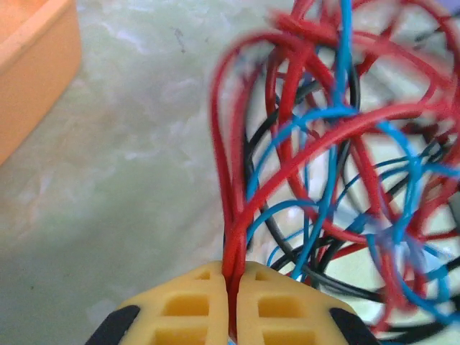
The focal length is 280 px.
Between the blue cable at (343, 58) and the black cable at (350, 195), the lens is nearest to the blue cable.
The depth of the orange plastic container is 12.5 cm.
